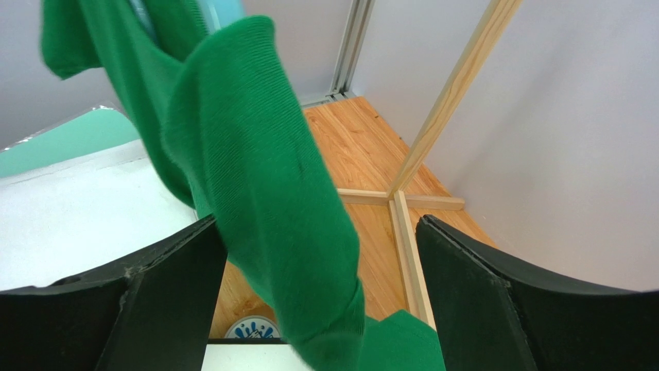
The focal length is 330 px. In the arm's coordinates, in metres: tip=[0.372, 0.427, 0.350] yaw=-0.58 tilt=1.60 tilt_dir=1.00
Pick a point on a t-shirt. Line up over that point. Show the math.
T-shirt: at (263, 178)
Where the gripper would land: (280, 347)
Gap right in the image: about -0.027 m
Gap up in the image: about -0.018 m (as if seen from straight overhead; perspective puts the point's pixel above the landing spot)
Image right, in the arm's axes = (cos(yaw), sin(yaw)) = (cos(-0.58), sin(-0.58)) = (0.836, -0.548)
Image up, in the arm's axes = (-sin(yaw), cos(yaw)) = (0.548, 0.836)
Move = gap right * image right + gap up * image up = -0.027 * (0.836, -0.548) + (-0.018) * (0.548, 0.836) = (-0.032, 0.000) m
Target = tip + move = (0.372, 0.427) + (-0.032, 0.000) = (0.340, 0.427) m
Length of the move = sqrt((-0.032)^2 + 0.000^2) = 0.032 m
Lined up before moving (within 0.02 m)? 0.032 >= 0.02, so no
